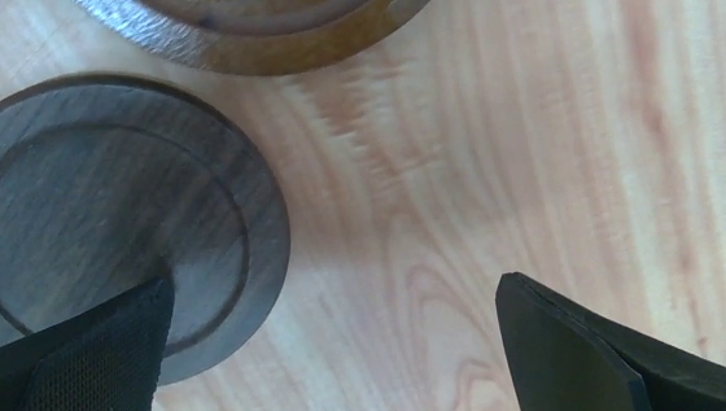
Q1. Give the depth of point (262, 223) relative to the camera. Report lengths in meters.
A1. That's 0.150 m.

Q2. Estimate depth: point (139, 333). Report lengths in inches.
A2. Looks like 4.8 in.

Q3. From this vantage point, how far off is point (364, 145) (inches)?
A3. About 6.1 in from the camera.

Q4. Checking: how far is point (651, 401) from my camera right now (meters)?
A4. Estimated at 0.077 m.

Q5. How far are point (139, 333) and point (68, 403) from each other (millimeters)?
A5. They're about 32 mm apart.

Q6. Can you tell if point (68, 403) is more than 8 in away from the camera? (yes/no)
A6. No

